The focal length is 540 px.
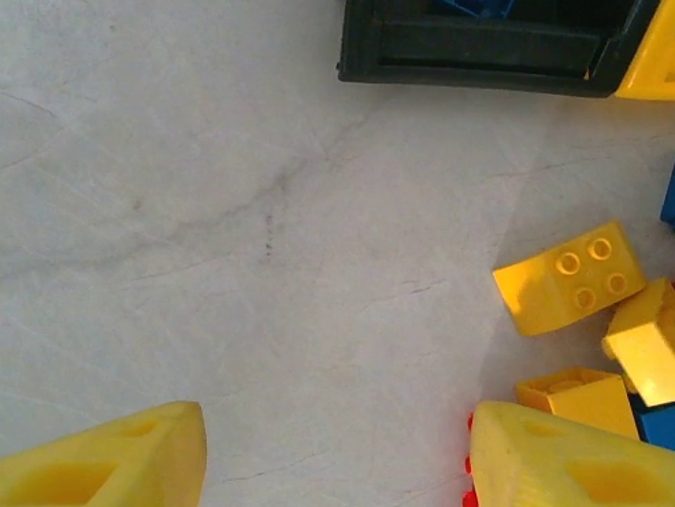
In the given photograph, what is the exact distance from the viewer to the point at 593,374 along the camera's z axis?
22.4 centimetres

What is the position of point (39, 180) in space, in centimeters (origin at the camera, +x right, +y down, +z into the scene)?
(-12.7, -3.1, 22.5)

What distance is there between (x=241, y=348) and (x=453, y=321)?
0.093 meters

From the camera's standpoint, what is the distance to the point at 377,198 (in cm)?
24.1

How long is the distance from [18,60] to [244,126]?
0.103m

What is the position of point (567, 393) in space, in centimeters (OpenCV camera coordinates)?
(8.9, 5.4, 21.1)

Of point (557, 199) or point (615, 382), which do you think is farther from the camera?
point (557, 199)

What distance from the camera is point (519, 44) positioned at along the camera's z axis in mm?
212

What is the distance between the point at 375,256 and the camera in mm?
239

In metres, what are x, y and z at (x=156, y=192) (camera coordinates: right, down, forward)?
(-0.078, -0.026, 0.230)

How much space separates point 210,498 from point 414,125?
7.18 inches

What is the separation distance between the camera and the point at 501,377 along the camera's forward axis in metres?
0.240

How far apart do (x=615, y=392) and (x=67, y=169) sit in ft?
0.795

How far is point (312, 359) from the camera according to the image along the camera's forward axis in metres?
0.231

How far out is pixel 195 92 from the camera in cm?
23.7

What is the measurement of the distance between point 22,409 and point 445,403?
0.571ft

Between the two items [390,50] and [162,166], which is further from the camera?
[162,166]

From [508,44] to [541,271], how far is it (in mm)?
95

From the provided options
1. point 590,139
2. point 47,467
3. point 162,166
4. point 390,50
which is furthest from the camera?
point 590,139

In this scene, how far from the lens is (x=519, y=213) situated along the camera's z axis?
248 mm

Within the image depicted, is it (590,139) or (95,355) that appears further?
(590,139)

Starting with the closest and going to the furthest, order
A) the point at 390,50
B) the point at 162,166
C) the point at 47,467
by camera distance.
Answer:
the point at 47,467, the point at 390,50, the point at 162,166

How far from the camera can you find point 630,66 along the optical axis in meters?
0.219
